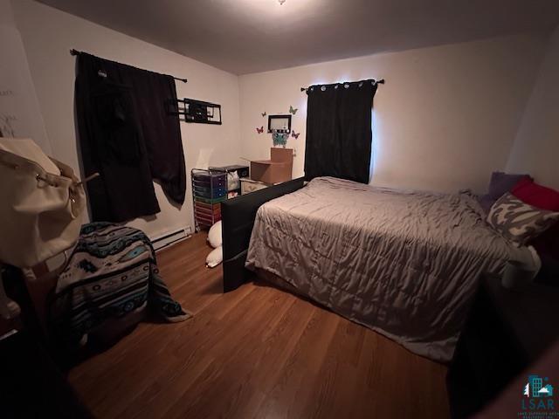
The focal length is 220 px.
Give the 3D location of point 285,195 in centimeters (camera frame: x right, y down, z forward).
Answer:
(6, -15, 227)

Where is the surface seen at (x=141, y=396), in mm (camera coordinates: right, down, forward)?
(-700, 948, 1133)

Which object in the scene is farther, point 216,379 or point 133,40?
point 133,40

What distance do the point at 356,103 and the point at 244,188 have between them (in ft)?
5.96

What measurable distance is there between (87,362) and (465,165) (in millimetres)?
3452

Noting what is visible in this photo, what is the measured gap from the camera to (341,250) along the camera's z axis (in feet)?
5.22

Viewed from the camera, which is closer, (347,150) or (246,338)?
(246,338)

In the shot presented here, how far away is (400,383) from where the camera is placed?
1.23 meters

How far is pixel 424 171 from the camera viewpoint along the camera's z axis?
250cm

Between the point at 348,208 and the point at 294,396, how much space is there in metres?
1.32

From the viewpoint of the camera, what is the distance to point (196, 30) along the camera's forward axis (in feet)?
6.49

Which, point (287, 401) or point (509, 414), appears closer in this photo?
point (509, 414)

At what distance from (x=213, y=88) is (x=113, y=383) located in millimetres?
3138

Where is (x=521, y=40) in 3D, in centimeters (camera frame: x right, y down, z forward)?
(206, -144, 191)

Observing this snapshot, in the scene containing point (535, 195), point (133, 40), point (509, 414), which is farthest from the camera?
point (133, 40)

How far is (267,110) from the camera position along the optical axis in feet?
10.7

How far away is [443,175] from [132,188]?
10.7 ft

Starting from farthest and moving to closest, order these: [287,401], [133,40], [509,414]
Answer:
[133,40] → [287,401] → [509,414]

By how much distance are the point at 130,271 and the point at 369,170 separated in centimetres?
261

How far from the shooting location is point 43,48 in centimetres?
166

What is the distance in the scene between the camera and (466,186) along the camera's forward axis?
92.2 inches

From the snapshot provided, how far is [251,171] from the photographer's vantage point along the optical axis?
3.13m

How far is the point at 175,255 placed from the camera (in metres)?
2.46
